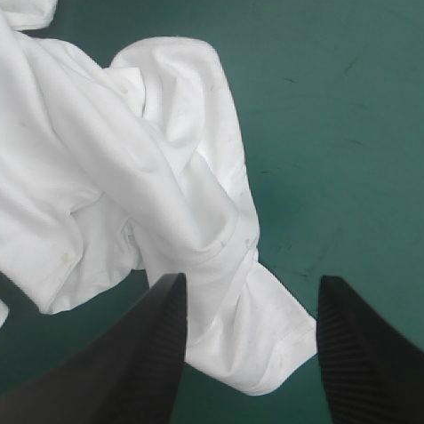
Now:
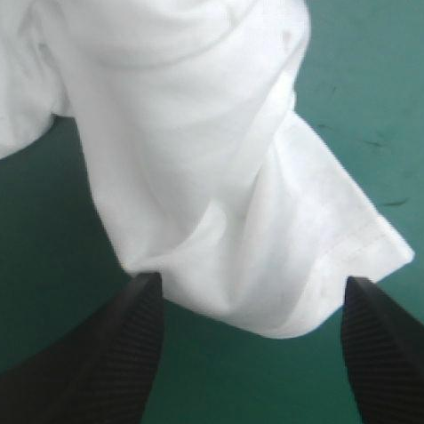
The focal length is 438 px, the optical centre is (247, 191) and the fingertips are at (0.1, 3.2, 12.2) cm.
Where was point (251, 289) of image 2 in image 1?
[239, 362]
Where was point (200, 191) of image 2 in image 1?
[210, 311]
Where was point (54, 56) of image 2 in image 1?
[136, 242]
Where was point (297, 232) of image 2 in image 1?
[263, 328]
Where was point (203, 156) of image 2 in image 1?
[211, 296]
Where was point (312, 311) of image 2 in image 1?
[275, 376]
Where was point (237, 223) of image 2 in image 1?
[229, 325]
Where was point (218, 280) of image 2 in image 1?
[220, 358]
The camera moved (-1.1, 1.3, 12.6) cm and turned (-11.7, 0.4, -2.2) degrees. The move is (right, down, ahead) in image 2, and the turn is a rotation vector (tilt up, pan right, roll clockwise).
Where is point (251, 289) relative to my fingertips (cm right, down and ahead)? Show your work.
In image 1: (239, 362)
Lens distortion: small, but the parallax is too slight for a reliable depth
Estimated depth ≈ 13.6 cm
Right of the camera = (x − centre x) × depth / focal length = (251 − 247) × 13.6 / 438 = 0.1 cm
Down from the camera = (y − centre y) × depth / focal length = (289 − 191) × 13.6 / 438 = 3.0 cm
From the fingertips = (right, down, depth) − fingertips = (0.1, 3.0, 13.6) − (0.1, 3.2, 12.2) = (0.0, -0.2, 1.4) cm
Between the fingers? maybe
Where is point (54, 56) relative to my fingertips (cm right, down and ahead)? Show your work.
In image 1: (136, 242)
Lens distortion: small
Without the rotation = (136, 242) rotated by (11.7, -0.4, 2.2) degrees = (133, 148)
Disparity in y = 148 − 56 = 92 px
Pixels from centre = 148 − 191 = -43 px
Depth = (focal length × move down − pixels from centre × move ahead) / disparity = (438 × 1.3 − (-43) × 12.6) / 92 = (569.4 − (-541.8)) / 92 = 1111.2 / 92 = 12.1 cm
Right of the camera = (x − centre x) × depth / focal length = (54 − 247) × 12.1 / 438 = -5.3 cm
Down from the camera = (y − centre y) × depth / focal length = (56 − 191) × 12.1 / 438 = -3.7 cm
From the fingertips = (right, down, depth) − fingertips = (-5.3, -3.7, 12.1) − (0.1, 3.2, 12.2) = (-5.4, -6.9, -0.1) cm
Between the fingers? no
